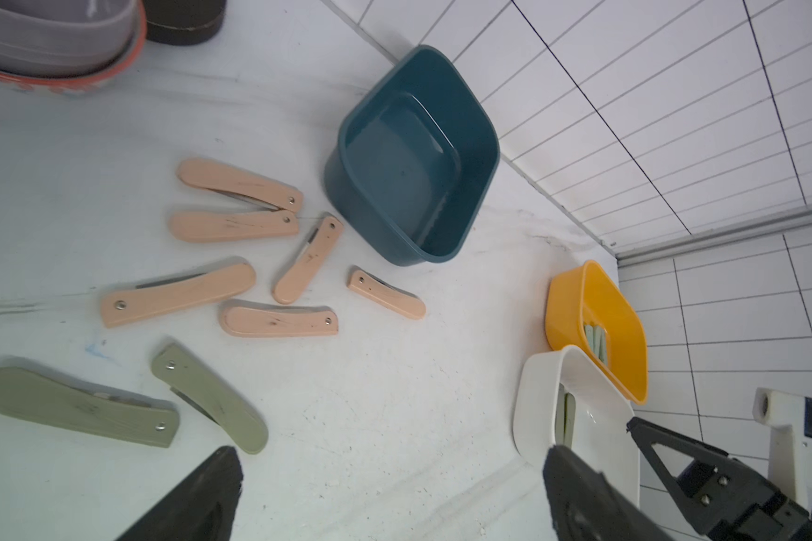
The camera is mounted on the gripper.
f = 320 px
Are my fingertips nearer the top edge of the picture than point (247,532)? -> Yes.
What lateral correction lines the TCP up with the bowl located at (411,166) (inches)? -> Maybe 1.4 inches right.
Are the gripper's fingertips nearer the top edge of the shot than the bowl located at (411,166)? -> No.
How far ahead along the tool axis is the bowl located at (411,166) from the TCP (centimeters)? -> Roughly 36.0 centimeters.
